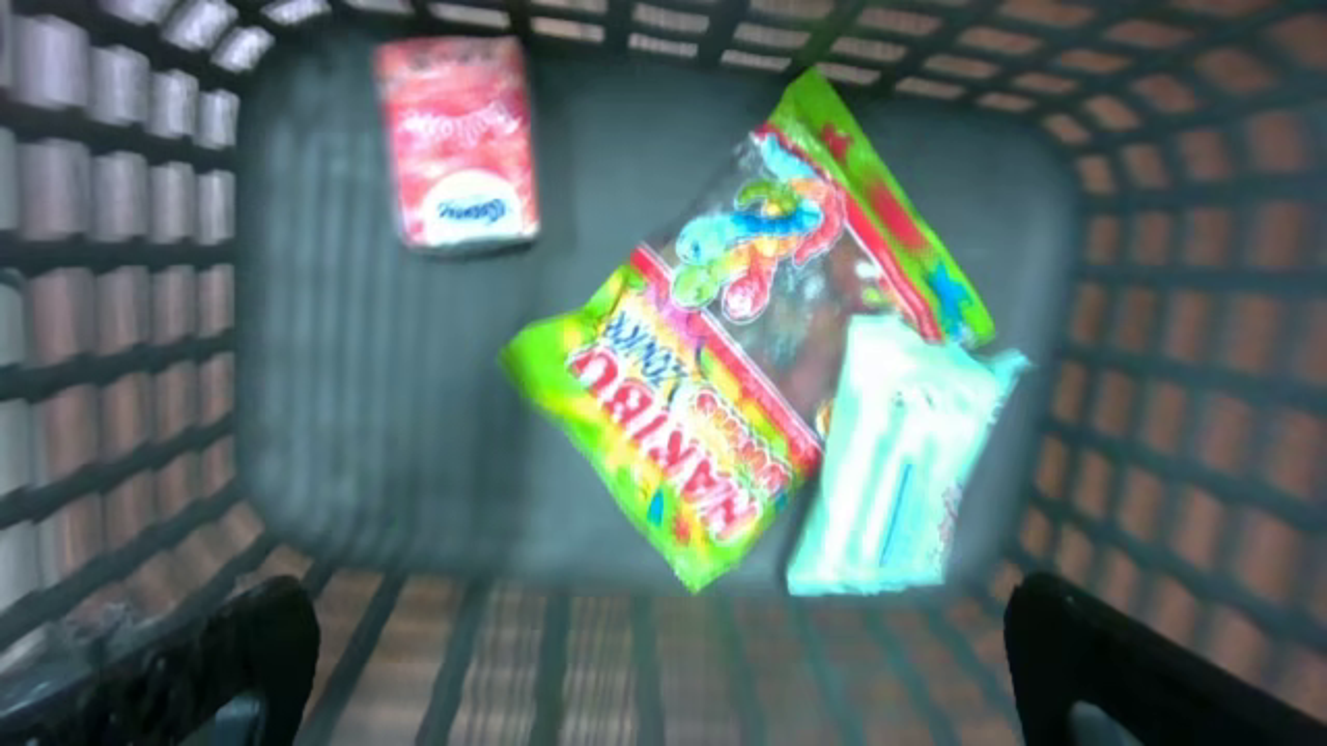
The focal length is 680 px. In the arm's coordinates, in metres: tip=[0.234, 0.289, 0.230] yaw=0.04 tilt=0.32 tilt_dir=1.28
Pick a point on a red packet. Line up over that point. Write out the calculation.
Red packet: pixel (448, 79)
Where the gripper would land: (614, 389)
Gap right in the image: about -0.061 m
Gap up in the image: about 0.117 m
Image right, in the arm's axes = (cos(yaw), sin(yaw)) = (cos(0.04), sin(0.04)) = (0.999, 0.040)
Image up, in the arm's axes = (-sin(yaw), cos(yaw)) = (-0.040, 0.999)
Move = gap right * image right + gap up * image up = -0.061 * (0.999, 0.040) + 0.117 * (-0.040, 0.999) = (-0.066, 0.114) m
New position = tip + move = (0.234, 0.289) + (-0.066, 0.114) = (0.168, 0.403) m
Distance to move = sqrt((-0.066)^2 + 0.114^2) = 0.132 m
Lined up before the move (within 0.02 m)? 0.132 >= 0.02, so no
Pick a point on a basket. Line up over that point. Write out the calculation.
Basket: pixel (270, 425)
Where the gripper would land: (614, 389)
Gap right in the image: about -0.147 m
Gap up in the image: about -0.020 m
Image right, in the arm's axes = (cos(yaw), sin(yaw)) = (cos(0.04), sin(0.04)) = (0.999, 0.040)
Image up, in the arm's axes = (-sin(yaw), cos(yaw)) = (-0.040, 0.999)
Move = gap right * image right + gap up * image up = -0.147 * (0.999, 0.040) + (-0.020) * (-0.040, 0.999) = (-0.146, -0.026) m
New position = tip + move = (0.234, 0.289) + (-0.146, -0.026) = (0.088, 0.263) m
Distance to move = sqrt((-0.146)^2 + (-0.026)^2) = 0.148 m
Lined up before the move (within 0.02 m)? 0.148 >= 0.02, so no
